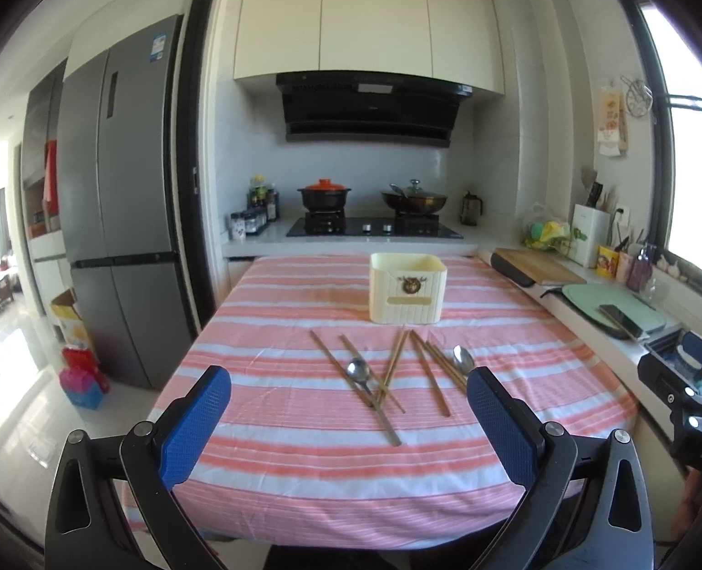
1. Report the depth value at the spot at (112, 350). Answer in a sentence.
The depth is 1.132 m.
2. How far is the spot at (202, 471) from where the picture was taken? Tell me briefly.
Maybe 0.253 m.
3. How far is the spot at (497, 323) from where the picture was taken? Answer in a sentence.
The depth is 0.607 m.
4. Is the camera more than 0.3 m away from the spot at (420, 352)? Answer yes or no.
Yes.
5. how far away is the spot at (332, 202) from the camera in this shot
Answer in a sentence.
It's about 1.224 m away.
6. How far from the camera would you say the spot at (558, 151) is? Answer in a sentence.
I'd estimate 0.910 m.
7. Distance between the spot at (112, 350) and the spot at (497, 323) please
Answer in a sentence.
That's roughly 1.802 m.
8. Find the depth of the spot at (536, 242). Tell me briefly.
Looks like 1.003 m.
